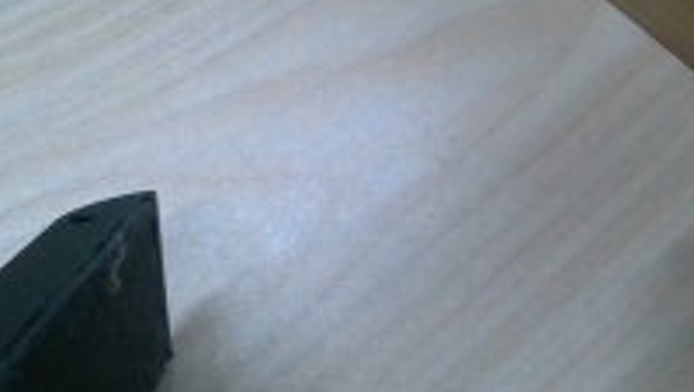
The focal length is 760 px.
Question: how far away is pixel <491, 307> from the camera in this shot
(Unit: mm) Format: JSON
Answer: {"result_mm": 104}

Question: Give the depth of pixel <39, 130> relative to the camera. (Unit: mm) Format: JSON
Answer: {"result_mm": 123}

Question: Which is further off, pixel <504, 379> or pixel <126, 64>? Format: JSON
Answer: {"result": "pixel <126, 64>"}

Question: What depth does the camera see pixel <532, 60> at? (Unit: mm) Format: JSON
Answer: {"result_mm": 124}

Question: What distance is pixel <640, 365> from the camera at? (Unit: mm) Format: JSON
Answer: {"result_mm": 98}

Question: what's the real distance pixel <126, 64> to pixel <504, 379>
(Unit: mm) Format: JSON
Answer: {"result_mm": 80}

